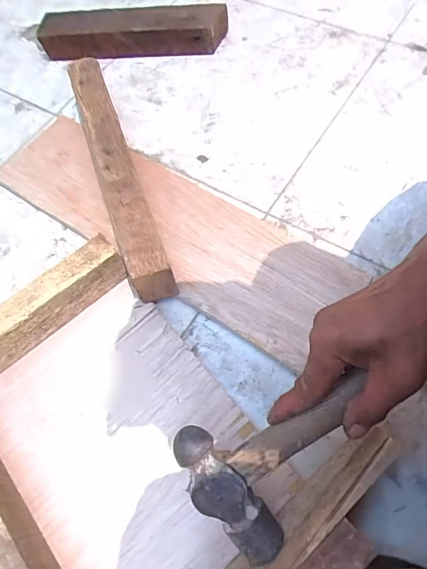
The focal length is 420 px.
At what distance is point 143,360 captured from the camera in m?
0.466

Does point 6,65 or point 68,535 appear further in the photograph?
point 6,65

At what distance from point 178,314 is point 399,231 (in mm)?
301

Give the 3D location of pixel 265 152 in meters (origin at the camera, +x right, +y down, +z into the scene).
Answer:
(0.075, -0.189, 0.596)

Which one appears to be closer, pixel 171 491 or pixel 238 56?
pixel 171 491

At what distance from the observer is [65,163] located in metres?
0.588

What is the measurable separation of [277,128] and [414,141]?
0.200m

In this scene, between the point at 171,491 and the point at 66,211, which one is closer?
the point at 171,491

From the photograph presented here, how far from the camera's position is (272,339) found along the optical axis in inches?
18.37

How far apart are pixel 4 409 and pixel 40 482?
0.089 meters

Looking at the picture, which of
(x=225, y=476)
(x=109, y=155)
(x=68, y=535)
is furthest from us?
(x=109, y=155)

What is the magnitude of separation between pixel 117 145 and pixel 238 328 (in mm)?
278

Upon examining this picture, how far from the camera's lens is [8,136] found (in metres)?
0.643

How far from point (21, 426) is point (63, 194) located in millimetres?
303

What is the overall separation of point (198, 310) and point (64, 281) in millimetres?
155

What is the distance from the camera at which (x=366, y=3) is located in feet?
2.452

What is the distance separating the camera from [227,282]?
0.502 m

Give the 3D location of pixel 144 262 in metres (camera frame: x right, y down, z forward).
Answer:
(-0.074, -0.024, 0.444)

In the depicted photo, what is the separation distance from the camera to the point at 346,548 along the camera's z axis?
328mm

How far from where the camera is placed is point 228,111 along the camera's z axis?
2.082 ft

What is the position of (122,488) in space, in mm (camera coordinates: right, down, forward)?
(-91, 204, 414)

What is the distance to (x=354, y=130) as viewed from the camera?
0.616 meters

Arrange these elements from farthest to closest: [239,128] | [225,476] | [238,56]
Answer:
[238,56] > [239,128] > [225,476]
